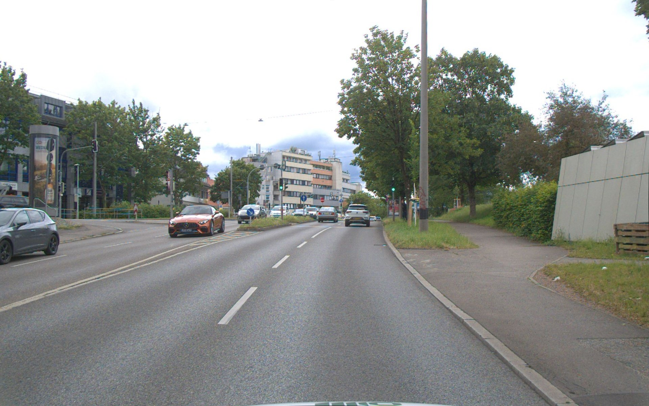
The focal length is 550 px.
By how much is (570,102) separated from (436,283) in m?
21.4

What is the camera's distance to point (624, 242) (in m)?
14.3

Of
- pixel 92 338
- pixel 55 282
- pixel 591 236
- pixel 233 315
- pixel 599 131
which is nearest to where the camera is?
pixel 92 338

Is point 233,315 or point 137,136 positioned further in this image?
point 137,136

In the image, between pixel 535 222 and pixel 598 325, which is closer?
pixel 598 325

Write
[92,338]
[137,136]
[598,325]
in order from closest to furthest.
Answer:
[92,338]
[598,325]
[137,136]

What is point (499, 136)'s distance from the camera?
3680 cm

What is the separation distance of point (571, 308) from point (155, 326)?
5.63 meters

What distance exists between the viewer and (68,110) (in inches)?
2681

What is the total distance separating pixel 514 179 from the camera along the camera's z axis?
3169cm

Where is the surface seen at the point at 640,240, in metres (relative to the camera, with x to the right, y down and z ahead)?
(7.79, 0.97, 13.70)

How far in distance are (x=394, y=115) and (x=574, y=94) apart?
1041 centimetres

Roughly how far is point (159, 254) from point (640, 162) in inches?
567

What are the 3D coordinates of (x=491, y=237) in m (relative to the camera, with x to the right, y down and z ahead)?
(7.11, 1.56, 23.94)

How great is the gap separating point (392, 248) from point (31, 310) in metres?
12.8

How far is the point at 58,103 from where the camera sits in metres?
64.9

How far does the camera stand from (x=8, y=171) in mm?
57182

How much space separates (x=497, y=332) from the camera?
6.46 meters

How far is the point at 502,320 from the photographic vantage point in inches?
277

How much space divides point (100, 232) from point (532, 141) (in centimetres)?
2390

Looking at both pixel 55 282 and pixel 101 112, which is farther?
pixel 101 112

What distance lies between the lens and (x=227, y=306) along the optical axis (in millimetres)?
7999

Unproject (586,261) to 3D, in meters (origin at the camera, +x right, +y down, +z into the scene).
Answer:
(6.05, 1.39, 12.88)
